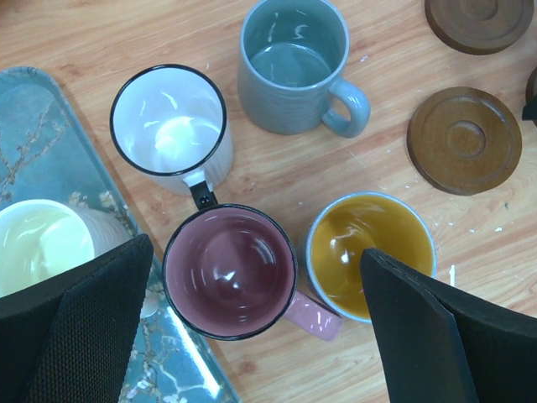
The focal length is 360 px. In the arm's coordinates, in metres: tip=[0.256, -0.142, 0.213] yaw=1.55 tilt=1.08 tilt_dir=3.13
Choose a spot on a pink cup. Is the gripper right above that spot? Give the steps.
Pink cup: at (230, 270)
Where the gripper would land: (260, 267)
Error right in the picture ≈ -0.028 m
Error up in the picture ≈ -0.003 m
Picture right, in the arm's axes = (cos(yaw), sin(yaw)) = (cos(1.55), sin(1.55)) = (0.021, 1.000)
Picture up, in the arm's axes = (-sin(yaw), cos(yaw)) = (-1.000, 0.021)
Move = error right × picture right + error up × picture up = -0.028 × (0.021, 1.000) + (-0.003) × (-1.000, 0.021) = (0.002, -0.028) m
Target = tip + move = (0.256, -0.142) + (0.002, -0.028) = (0.258, -0.170) m
Distance to move = √(0.002² + (-0.028)²) = 0.028 m
Lined up (within 0.02 m)? 0.028 ≥ 0.02, so no
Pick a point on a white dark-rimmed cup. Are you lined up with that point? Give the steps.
White dark-rimmed cup: at (168, 129)
Where the gripper would land: (260, 267)
Error right in the picture ≈ -0.088 m
Error up in the picture ≈ 0.124 m
Picture right, in the arm's axes = (cos(yaw), sin(yaw)) = (cos(1.55), sin(1.55)) = (0.021, 1.000)
Picture up, in the arm's axes = (-sin(yaw), cos(yaw)) = (-1.000, 0.021)
Move = error right × picture right + error up × picture up = -0.088 × (0.021, 1.000) + 0.124 × (-1.000, 0.021) = (-0.126, -0.085) m
Target = tip + move = (0.256, -0.142) + (-0.126, -0.085) = (0.130, -0.227) m
Distance to move = √((-0.126)² + (-0.085)²) = 0.152 m
Lined up (within 0.02 m)? 0.152 ≥ 0.02, so no
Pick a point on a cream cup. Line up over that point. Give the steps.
Cream cup: at (29, 247)
Where the gripper would land: (260, 267)
Error right in the picture ≈ -0.201 m
Error up in the picture ≈ 0.013 m
Picture right, in the arm's axes = (cos(yaw), sin(yaw)) = (cos(1.55), sin(1.55)) = (0.021, 1.000)
Picture up, in the arm's axes = (-sin(yaw), cos(yaw)) = (-1.000, 0.021)
Move = error right × picture right + error up × picture up = -0.201 × (0.021, 1.000) + 0.013 × (-1.000, 0.021) = (-0.017, -0.201) m
Target = tip + move = (0.256, -0.142) + (-0.017, -0.201) = (0.239, -0.343) m
Distance to move = √((-0.017)² + (-0.201)²) = 0.202 m
Lined up to begin with (within 0.02 m)? 0.202 ≥ 0.02, so no
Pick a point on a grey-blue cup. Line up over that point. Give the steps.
Grey-blue cup: at (292, 63)
Where the gripper would land: (260, 267)
Error right in the picture ≈ 0.030 m
Error up in the picture ≈ 0.209 m
Picture right, in the arm's axes = (cos(yaw), sin(yaw)) = (cos(1.55), sin(1.55)) = (0.021, 1.000)
Picture up, in the arm's axes = (-sin(yaw), cos(yaw)) = (-1.000, 0.021)
Move = error right × picture right + error up × picture up = 0.030 × (0.021, 1.000) + 0.209 × (-1.000, 0.021) = (-0.208, 0.034) m
Target = tip + move = (0.256, -0.142) + (-0.208, 0.034) = (0.048, -0.108) m
Distance to move = √((-0.208)² + 0.034²) = 0.211 m
Lined up to begin with (within 0.02 m)? 0.211 ≥ 0.02, so no
